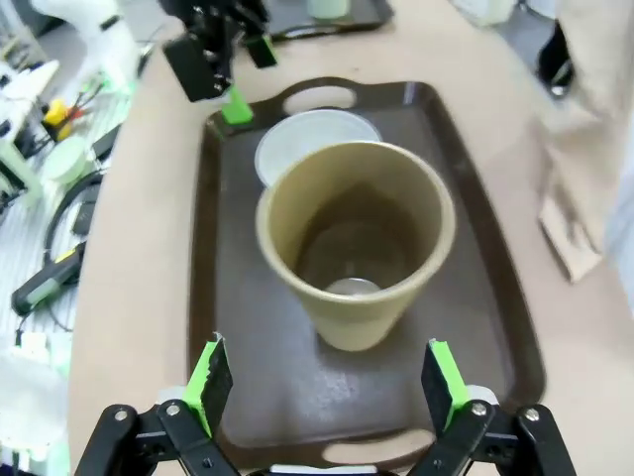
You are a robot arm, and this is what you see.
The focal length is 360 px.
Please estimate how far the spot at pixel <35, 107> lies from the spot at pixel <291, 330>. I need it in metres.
~1.070 m
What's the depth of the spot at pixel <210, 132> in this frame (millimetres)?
~403 mm
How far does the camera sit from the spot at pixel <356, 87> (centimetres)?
~40.8 cm
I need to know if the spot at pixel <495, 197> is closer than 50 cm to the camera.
yes
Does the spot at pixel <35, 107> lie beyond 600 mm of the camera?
yes
